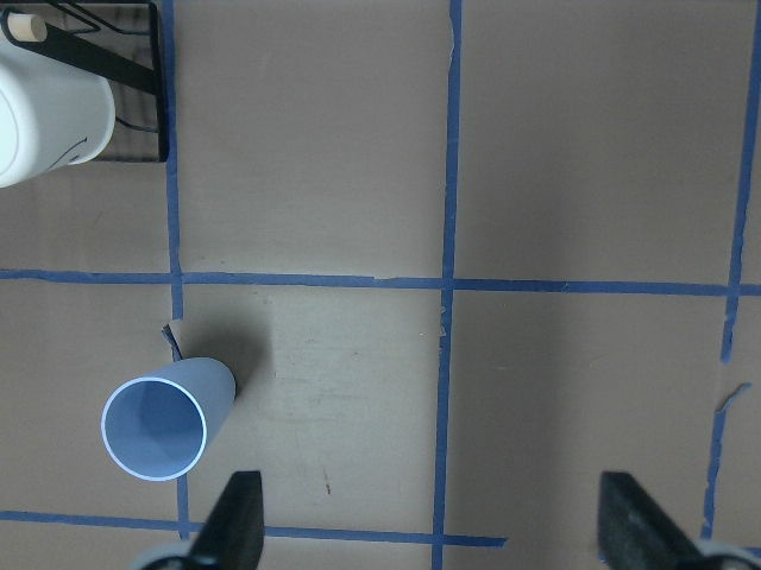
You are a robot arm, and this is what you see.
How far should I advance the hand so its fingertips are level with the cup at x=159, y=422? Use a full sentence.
Measured along the approach axis, the fingertips are short of the cup at x=159, y=422 by 29.4 centimetres.
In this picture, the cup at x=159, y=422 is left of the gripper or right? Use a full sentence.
Horizontally, the cup at x=159, y=422 is offset from the gripper to the left.
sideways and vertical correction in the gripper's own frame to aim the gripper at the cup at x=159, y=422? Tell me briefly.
Go 20.3 centimetres left and 9.0 centimetres down.
